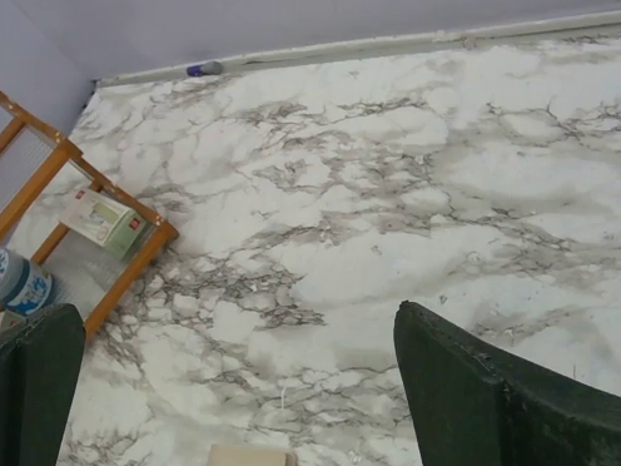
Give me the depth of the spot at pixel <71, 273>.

67.4 centimetres

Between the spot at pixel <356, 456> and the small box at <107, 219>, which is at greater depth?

the small box at <107, 219>

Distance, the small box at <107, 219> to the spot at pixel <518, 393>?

59.3 centimetres

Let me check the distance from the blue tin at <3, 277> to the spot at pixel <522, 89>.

58.3 centimetres

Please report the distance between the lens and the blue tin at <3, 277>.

58.6 centimetres

